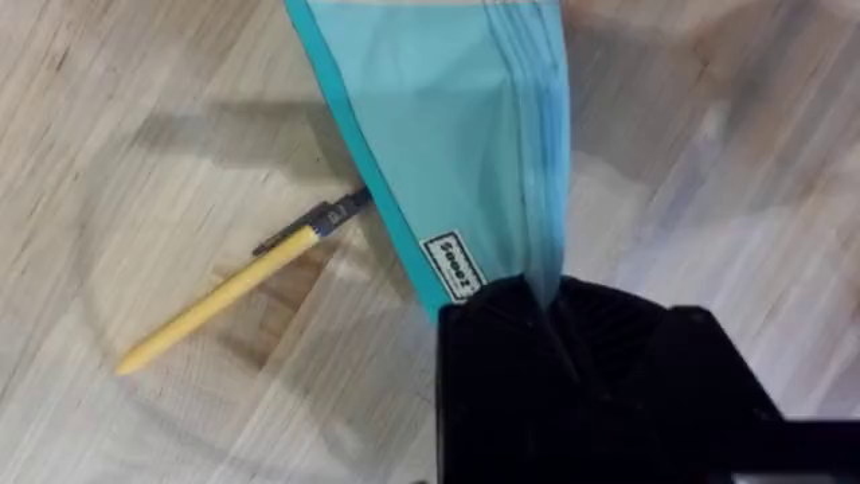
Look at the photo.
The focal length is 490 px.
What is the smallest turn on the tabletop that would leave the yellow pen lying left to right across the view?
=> 35°
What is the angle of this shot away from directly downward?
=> 13°
